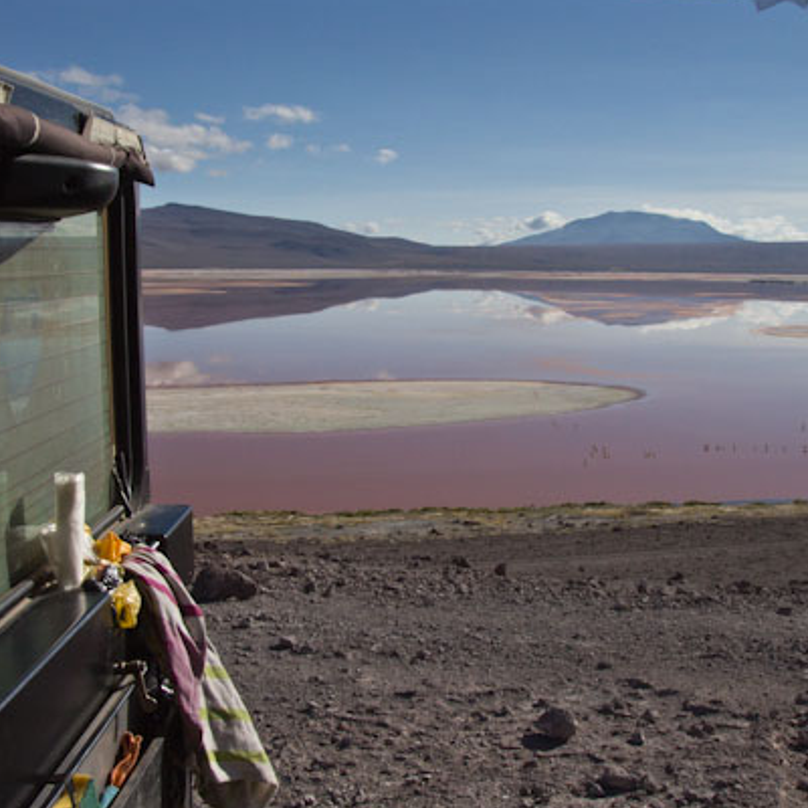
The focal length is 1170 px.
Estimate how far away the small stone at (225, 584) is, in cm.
587.5
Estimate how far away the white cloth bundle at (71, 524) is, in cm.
241.4
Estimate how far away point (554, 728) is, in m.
4.215
